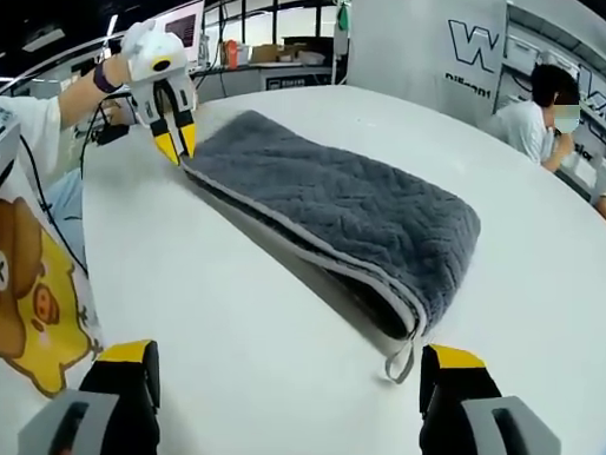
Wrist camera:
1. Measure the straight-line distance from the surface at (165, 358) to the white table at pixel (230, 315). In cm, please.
roughly 6.1 cm
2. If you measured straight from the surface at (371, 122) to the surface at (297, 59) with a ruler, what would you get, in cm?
roughly 245.3 cm
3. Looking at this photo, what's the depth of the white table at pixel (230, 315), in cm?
roughly 17.5 cm
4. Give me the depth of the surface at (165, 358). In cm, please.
roughly 13.9 cm
